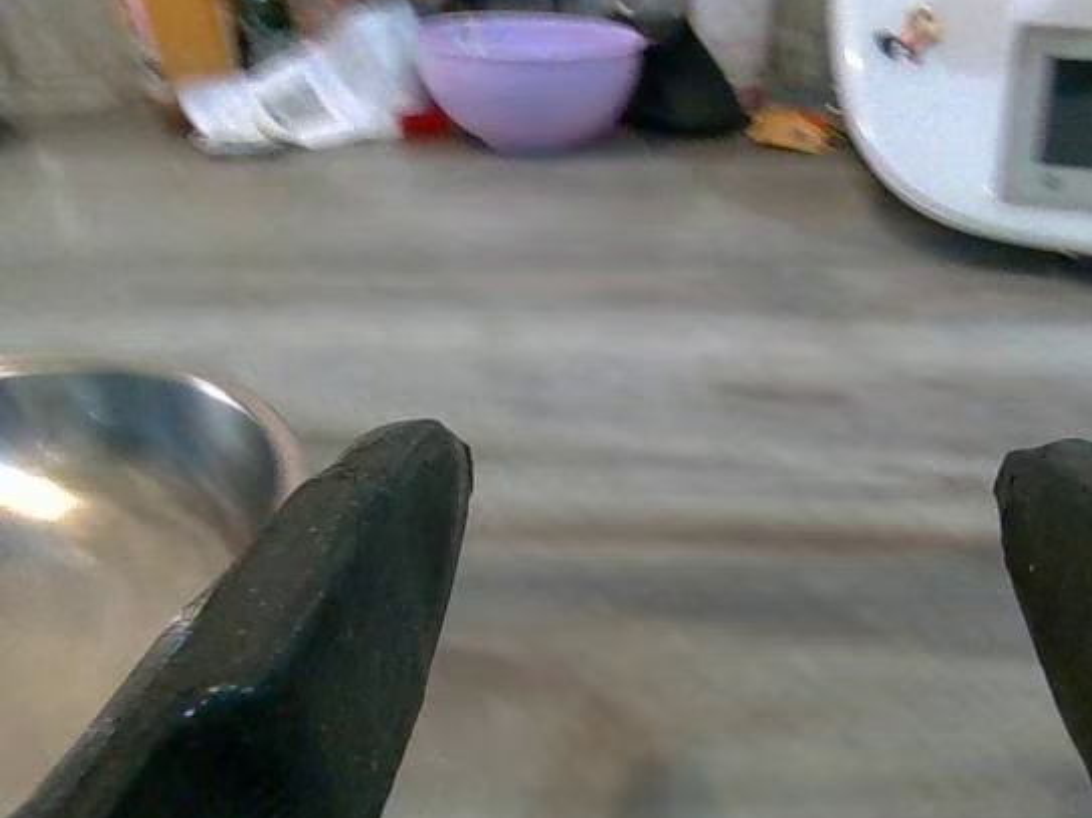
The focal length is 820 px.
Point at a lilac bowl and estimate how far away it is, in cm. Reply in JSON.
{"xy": [552, 97], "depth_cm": 47.1}
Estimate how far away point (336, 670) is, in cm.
6.6
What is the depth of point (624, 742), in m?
0.166
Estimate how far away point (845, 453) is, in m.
0.254
